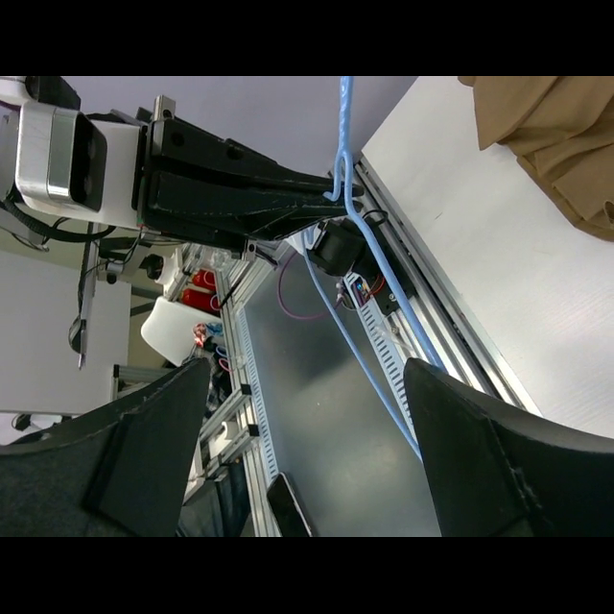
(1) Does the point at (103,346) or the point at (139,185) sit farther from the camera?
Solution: the point at (103,346)
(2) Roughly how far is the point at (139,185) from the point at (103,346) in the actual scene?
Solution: 219.5cm
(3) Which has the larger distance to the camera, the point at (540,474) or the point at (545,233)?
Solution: the point at (545,233)
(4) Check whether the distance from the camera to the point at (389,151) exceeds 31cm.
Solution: yes
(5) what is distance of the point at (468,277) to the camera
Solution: 53.4cm
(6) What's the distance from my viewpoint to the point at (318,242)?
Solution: 57.4cm
